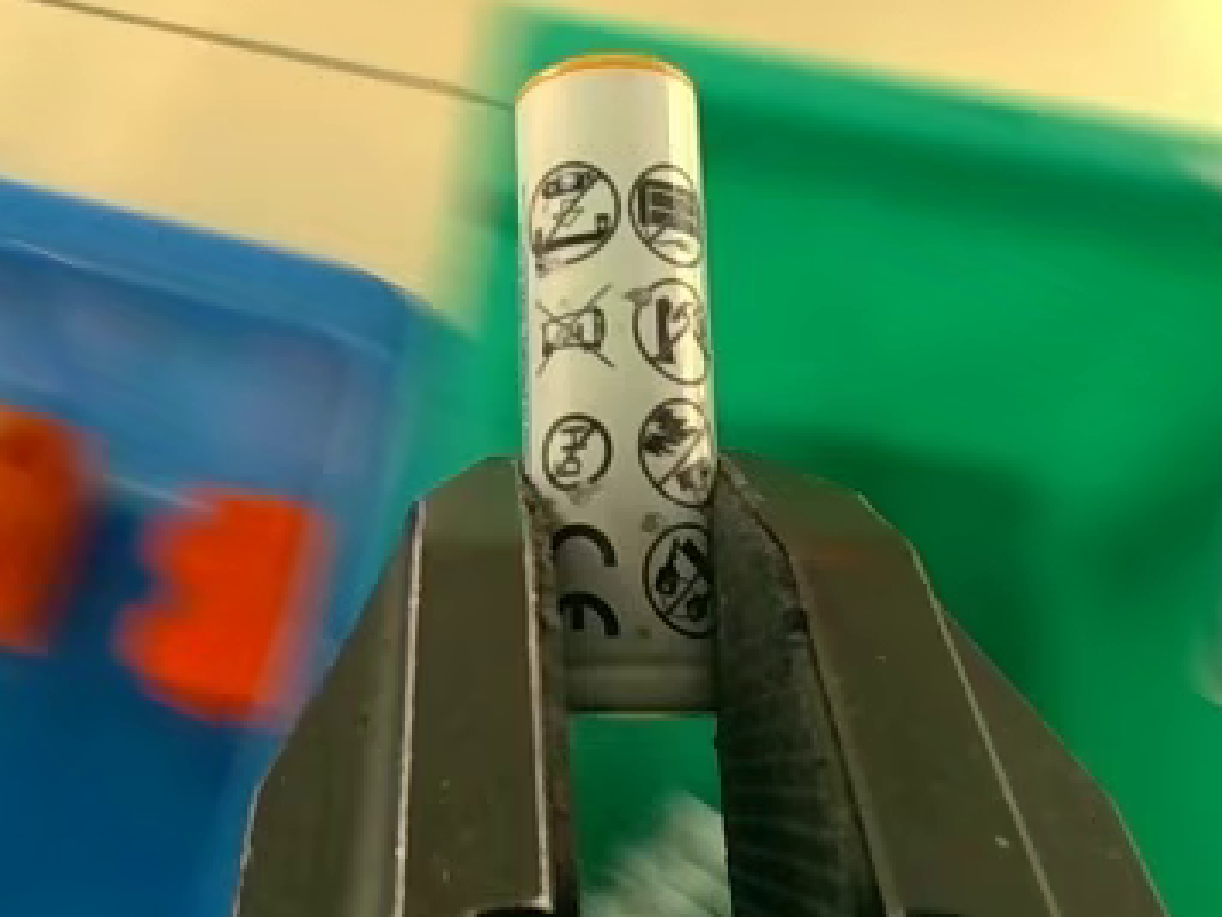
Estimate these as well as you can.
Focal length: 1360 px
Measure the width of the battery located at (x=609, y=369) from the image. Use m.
0.013
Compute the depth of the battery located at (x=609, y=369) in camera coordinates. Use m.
0.094
